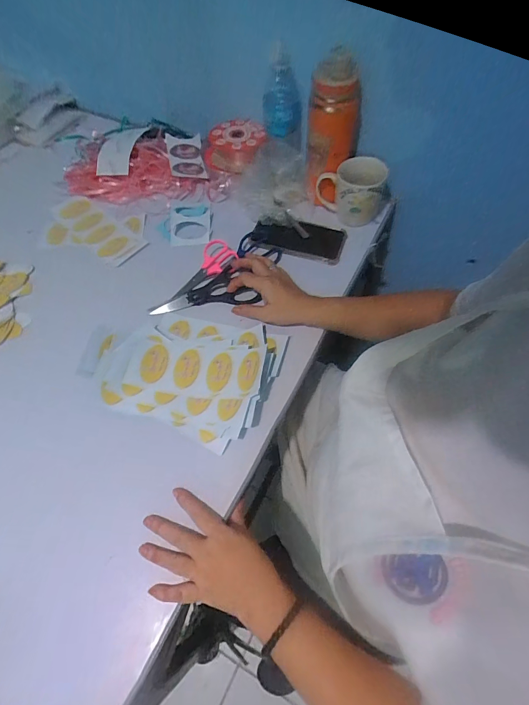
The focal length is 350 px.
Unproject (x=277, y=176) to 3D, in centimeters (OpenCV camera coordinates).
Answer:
(2.4, -32.0, 64.1)

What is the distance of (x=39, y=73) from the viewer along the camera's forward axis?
0.928 meters

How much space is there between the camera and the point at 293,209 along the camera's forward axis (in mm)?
656

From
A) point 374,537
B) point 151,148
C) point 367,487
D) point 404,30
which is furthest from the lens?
point 151,148

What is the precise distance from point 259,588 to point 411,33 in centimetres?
59.5

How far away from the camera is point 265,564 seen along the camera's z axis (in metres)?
0.387

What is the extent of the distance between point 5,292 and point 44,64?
0.681 meters

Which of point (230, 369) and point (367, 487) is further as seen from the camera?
point (230, 369)

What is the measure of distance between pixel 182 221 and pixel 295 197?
220 millimetres

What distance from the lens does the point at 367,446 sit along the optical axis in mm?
301

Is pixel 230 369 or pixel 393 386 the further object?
pixel 230 369

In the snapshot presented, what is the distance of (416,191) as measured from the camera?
61.2 cm

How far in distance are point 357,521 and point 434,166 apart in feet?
1.853

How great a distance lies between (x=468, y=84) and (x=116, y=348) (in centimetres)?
60.0

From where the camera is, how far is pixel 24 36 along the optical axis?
83.2cm

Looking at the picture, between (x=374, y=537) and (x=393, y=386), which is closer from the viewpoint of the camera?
(x=374, y=537)

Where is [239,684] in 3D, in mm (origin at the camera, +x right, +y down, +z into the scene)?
(-68, 912, 969)

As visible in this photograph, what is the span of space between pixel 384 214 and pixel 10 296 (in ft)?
2.205

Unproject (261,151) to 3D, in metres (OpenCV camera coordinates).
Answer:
(-0.005, -0.363, 0.638)

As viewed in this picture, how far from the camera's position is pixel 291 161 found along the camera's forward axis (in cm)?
63.0

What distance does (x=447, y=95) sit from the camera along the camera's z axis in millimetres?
473

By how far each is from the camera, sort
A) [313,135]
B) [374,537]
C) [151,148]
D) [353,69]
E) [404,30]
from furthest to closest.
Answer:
[151,148], [313,135], [353,69], [404,30], [374,537]

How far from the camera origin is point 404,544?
24.1cm
